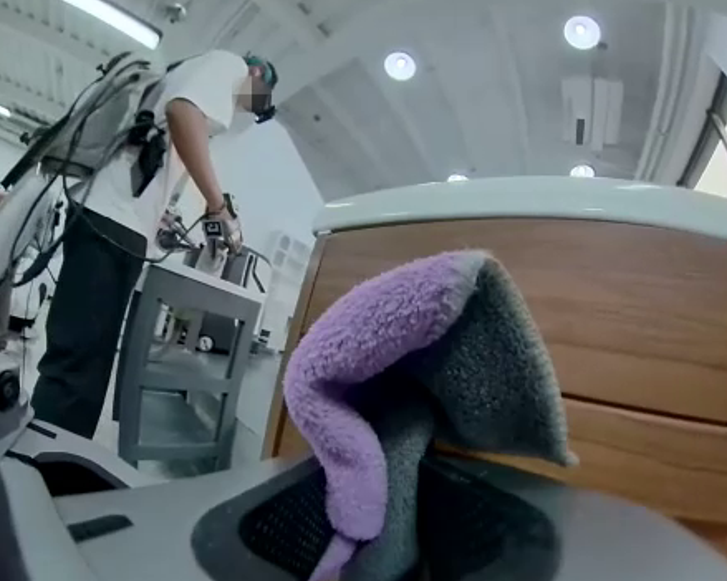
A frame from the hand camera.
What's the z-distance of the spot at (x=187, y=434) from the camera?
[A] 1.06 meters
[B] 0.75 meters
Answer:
[B] 0.75 meters
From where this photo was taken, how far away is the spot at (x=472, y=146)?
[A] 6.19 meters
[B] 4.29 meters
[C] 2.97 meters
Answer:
[B] 4.29 meters
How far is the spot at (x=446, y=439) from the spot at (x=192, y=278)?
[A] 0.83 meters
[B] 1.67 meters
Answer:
[A] 0.83 meters
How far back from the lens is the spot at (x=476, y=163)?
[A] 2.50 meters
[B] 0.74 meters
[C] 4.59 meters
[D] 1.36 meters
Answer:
[C] 4.59 meters
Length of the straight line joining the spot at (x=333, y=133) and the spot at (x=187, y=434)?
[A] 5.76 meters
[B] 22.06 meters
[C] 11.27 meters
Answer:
[A] 5.76 meters
